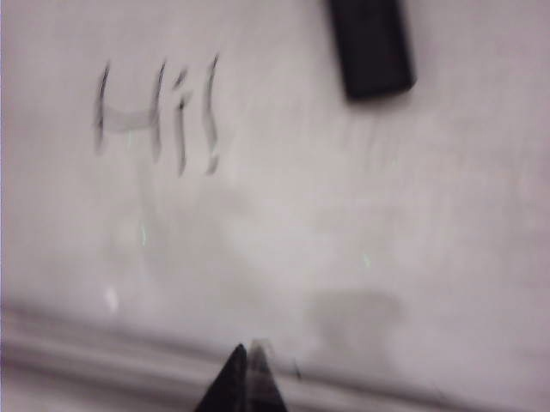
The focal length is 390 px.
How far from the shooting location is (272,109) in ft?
1.06

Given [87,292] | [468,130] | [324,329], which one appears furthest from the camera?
[87,292]

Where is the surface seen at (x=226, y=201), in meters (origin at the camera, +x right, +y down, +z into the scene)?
(-0.049, -0.003, 0.356)

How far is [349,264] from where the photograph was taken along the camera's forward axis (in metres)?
0.35

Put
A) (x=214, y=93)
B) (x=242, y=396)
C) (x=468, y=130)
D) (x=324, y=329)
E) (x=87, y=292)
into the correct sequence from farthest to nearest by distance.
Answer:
(x=87, y=292) > (x=324, y=329) > (x=214, y=93) > (x=468, y=130) > (x=242, y=396)

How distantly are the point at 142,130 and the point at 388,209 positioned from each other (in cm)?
22.7

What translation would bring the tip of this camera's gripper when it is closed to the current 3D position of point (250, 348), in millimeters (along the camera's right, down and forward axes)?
(-21, 111, 308)

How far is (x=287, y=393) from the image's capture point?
39.3 centimetres

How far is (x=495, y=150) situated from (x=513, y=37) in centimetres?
7.9

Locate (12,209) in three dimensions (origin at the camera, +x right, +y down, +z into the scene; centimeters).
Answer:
(-28.2, 0.5, 41.3)

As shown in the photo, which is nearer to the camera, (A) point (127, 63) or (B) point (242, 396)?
(B) point (242, 396)

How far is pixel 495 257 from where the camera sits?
1.043 feet

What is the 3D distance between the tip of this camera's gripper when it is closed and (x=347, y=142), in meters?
0.24

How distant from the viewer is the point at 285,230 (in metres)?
0.35

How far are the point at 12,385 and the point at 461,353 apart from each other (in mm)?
438

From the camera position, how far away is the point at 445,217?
317mm

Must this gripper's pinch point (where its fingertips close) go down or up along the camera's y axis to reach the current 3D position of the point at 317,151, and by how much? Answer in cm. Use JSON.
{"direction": "up", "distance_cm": 8.1}

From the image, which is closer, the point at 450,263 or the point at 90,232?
the point at 450,263

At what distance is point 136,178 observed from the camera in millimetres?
369

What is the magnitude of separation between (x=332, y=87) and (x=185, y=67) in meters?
0.12

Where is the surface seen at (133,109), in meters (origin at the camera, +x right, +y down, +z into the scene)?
(-0.130, -0.085, 0.348)

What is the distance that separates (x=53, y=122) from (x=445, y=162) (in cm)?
35.0

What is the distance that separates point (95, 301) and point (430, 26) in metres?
0.41

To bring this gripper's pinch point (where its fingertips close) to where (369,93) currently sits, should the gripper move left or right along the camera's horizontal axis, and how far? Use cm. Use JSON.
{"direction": "right", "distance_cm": 7.3}

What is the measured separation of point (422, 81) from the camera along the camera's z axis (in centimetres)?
29.1

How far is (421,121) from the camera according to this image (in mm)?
299

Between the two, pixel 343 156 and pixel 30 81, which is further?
pixel 30 81
